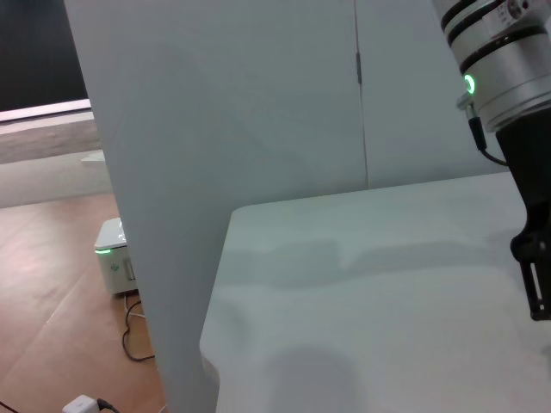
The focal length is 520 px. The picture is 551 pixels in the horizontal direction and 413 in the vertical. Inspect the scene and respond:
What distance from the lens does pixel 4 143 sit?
4.151m

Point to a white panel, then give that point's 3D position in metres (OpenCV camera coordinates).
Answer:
(173, 172), at (-0.156, -0.051, 0.753)

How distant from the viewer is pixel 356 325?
0.450 m

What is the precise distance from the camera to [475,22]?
355 millimetres

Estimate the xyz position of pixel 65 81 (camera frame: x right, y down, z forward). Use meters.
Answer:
(-1.600, -0.937, 3.891)

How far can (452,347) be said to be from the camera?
411 mm

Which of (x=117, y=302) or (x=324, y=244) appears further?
(x=117, y=302)

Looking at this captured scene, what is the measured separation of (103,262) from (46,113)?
2.628 meters

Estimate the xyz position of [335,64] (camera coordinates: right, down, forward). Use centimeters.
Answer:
(7.5, -19.7, 72.1)

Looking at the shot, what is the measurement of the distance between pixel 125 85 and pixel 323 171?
302 millimetres

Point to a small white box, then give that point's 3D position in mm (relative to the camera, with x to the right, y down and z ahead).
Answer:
[113, 253], at (-650, 176, 2025)

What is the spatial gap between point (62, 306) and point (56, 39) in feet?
8.126

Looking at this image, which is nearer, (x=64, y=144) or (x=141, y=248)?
(x=141, y=248)

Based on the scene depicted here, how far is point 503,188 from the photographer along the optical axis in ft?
2.396

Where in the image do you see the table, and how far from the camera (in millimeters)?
[362,285], 512 millimeters

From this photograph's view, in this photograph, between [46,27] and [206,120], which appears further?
[46,27]

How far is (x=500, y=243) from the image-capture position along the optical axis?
0.573 meters

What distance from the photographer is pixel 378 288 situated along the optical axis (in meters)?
0.504

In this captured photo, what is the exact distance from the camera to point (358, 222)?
0.663m

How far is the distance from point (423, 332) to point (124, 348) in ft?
4.890
